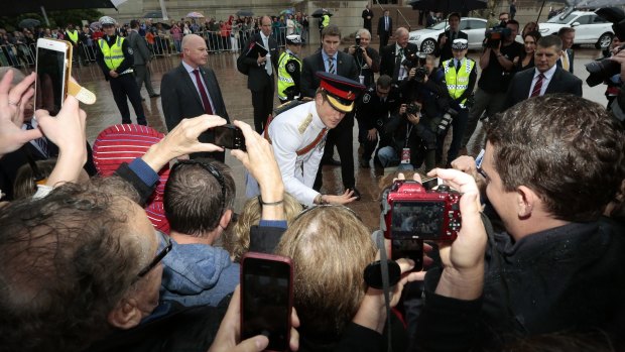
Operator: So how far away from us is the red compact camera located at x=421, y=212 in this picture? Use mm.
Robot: Roughly 622 mm.
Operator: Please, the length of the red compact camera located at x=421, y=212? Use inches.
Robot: About 4.5 in, I think.
